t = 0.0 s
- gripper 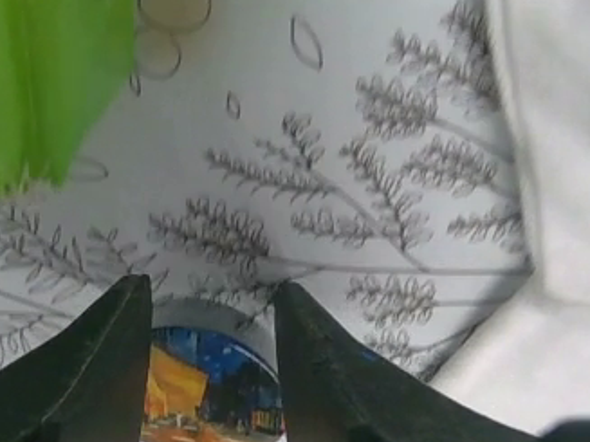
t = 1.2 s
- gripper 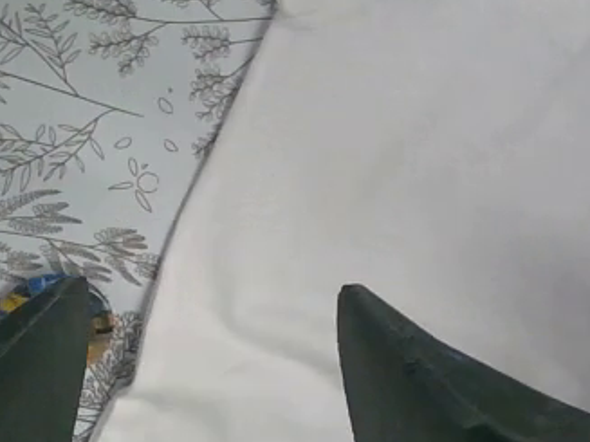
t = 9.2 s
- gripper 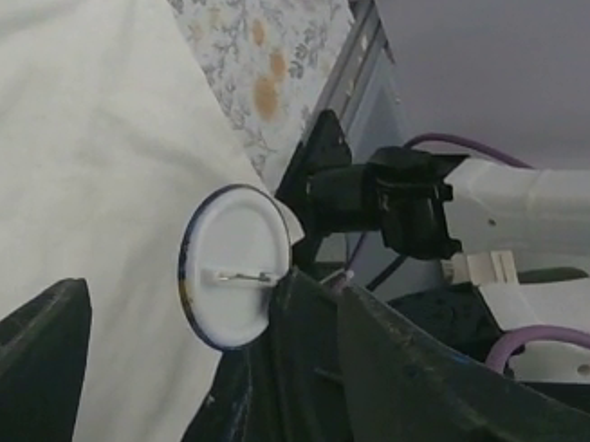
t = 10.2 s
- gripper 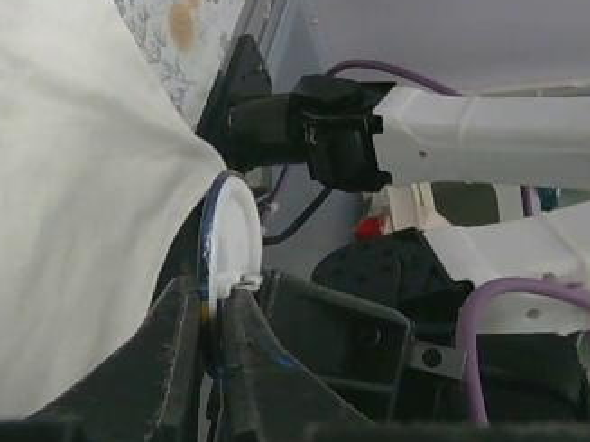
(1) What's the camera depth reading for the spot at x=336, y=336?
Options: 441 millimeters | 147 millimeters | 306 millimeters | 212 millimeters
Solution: 212 millimeters
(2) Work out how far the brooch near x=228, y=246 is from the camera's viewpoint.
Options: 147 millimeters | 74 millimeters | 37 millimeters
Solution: 147 millimeters
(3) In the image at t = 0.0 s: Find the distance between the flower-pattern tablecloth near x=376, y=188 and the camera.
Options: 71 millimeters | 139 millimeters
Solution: 139 millimeters
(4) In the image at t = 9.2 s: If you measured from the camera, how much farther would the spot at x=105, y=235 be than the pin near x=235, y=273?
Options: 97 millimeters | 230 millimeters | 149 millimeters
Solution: 230 millimeters
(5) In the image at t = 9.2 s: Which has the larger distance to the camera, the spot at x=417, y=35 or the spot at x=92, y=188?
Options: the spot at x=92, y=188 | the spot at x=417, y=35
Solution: the spot at x=417, y=35
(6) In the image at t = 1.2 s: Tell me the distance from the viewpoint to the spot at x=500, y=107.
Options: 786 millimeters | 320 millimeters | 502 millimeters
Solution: 320 millimeters
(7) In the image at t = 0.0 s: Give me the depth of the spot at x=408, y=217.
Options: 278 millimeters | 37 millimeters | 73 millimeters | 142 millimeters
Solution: 142 millimeters
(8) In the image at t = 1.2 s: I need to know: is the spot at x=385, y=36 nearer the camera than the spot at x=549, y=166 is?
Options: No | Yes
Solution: Yes
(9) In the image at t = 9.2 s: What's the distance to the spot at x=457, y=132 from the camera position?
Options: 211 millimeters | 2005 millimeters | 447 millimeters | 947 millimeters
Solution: 947 millimeters
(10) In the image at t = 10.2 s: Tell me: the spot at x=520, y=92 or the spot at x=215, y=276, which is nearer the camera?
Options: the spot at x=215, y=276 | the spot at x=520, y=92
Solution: the spot at x=215, y=276
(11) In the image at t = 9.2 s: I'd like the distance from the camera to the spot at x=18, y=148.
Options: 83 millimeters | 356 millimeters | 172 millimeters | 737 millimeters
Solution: 356 millimeters
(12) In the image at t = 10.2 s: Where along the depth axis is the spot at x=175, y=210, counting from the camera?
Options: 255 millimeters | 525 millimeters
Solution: 525 millimeters
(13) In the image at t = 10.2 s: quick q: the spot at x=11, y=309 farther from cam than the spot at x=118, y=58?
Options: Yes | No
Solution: No
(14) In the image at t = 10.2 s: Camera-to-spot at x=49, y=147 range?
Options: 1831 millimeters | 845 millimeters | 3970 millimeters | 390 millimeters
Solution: 390 millimeters
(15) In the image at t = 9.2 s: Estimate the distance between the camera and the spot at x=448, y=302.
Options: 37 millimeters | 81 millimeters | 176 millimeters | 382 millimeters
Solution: 382 millimeters
